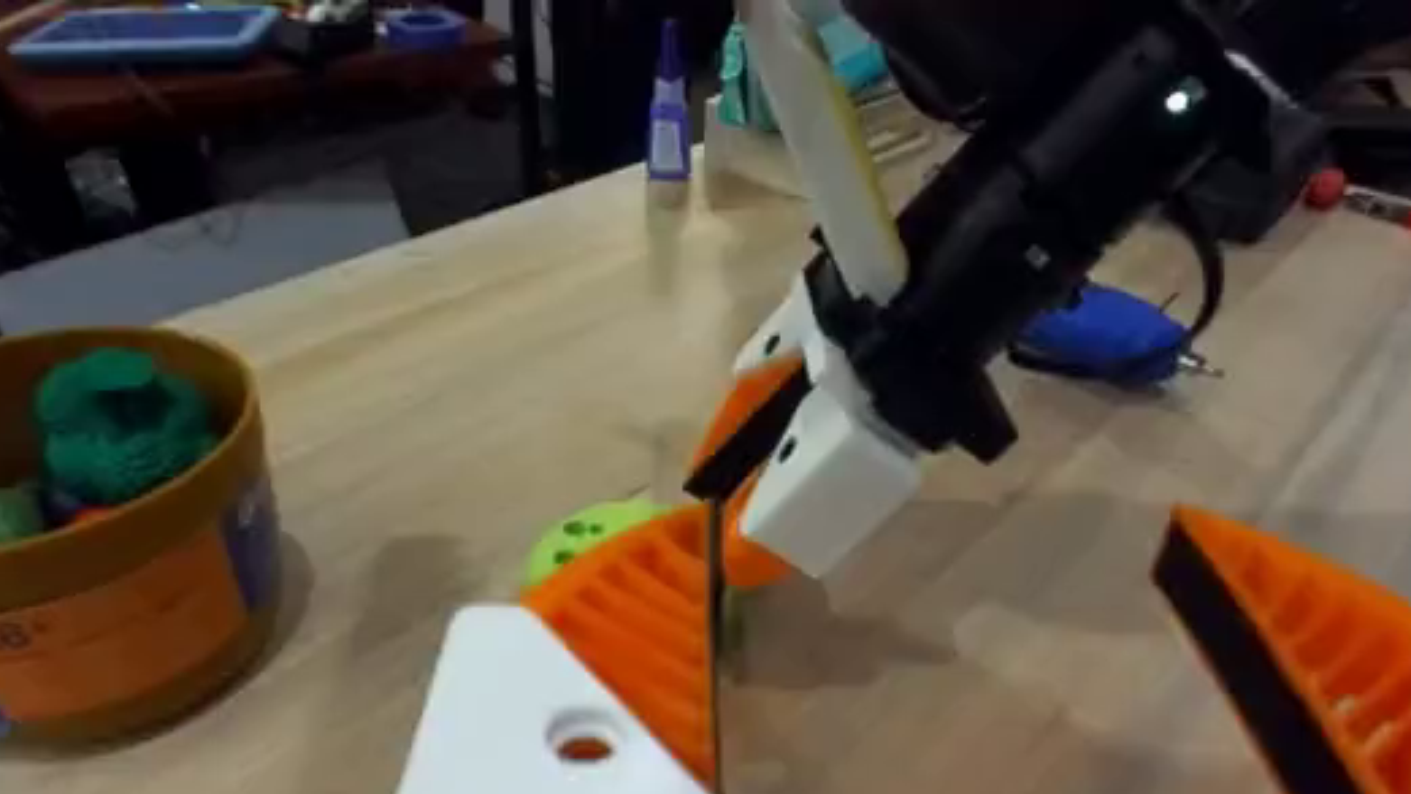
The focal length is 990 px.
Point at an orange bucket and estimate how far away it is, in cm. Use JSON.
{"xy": [74, 632], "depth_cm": 30.5}
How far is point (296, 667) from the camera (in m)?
0.379
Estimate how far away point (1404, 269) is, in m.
0.716
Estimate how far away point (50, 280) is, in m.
1.341
